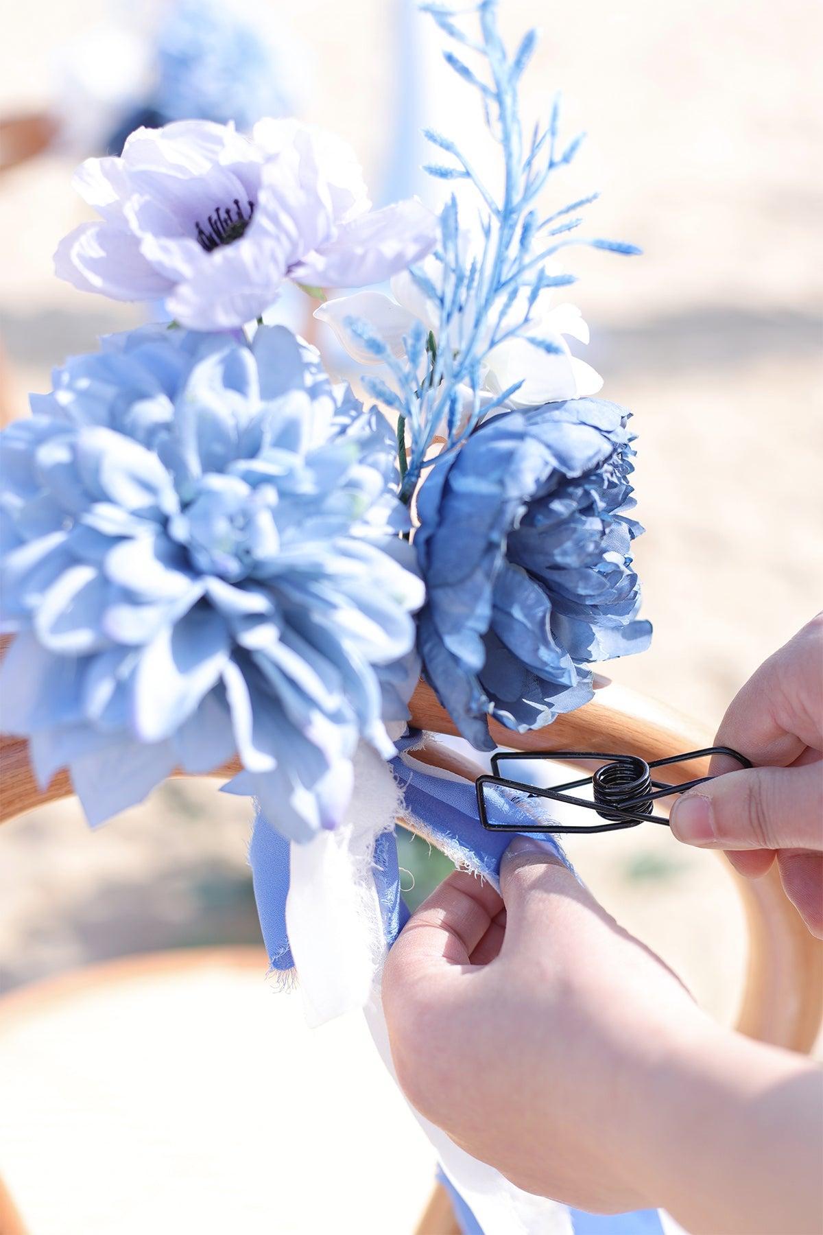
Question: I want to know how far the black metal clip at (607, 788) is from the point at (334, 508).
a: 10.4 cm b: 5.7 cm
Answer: a: 10.4 cm

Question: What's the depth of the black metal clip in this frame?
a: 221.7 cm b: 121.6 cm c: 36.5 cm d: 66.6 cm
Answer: c: 36.5 cm

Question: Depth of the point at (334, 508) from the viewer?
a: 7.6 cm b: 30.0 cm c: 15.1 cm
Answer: b: 30.0 cm

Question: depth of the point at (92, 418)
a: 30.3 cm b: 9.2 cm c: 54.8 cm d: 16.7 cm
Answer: a: 30.3 cm

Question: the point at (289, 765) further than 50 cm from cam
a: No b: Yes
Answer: a: No

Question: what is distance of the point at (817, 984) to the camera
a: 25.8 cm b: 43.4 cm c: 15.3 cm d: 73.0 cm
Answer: b: 43.4 cm

